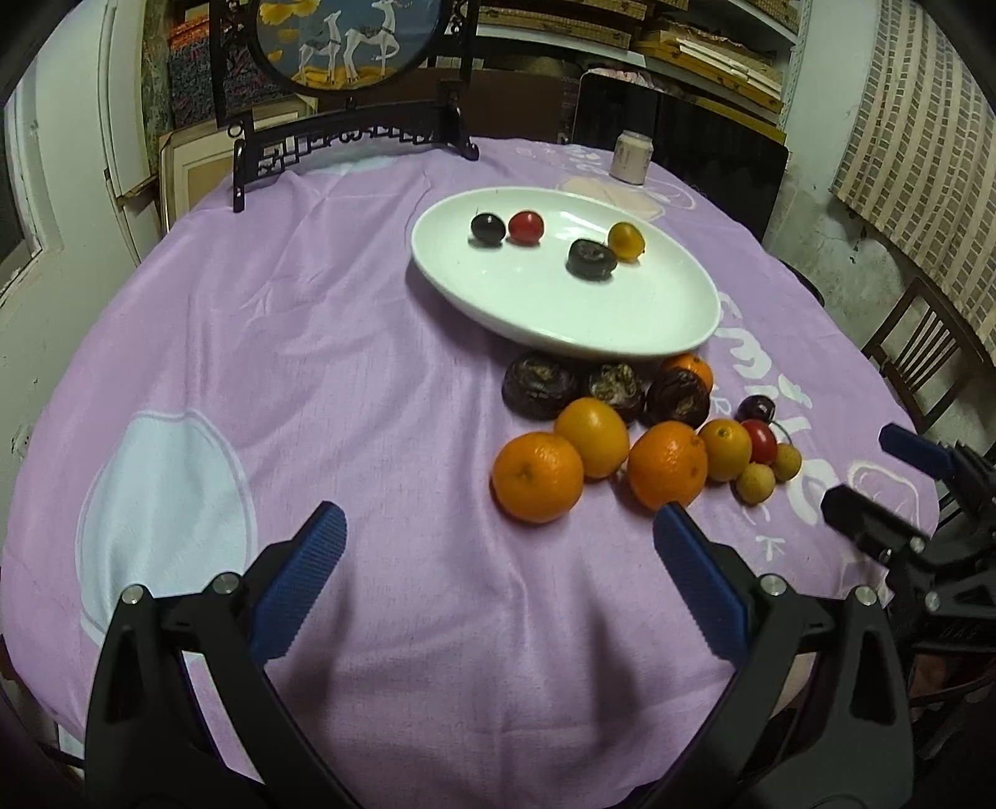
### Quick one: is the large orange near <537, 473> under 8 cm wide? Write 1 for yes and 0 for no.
1

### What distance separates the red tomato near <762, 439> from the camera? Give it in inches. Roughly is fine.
~8 in

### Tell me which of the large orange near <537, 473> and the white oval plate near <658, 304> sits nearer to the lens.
The large orange

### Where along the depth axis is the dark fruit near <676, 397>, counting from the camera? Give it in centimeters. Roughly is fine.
~20 cm

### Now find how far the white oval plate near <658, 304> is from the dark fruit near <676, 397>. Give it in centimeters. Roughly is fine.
~13 cm

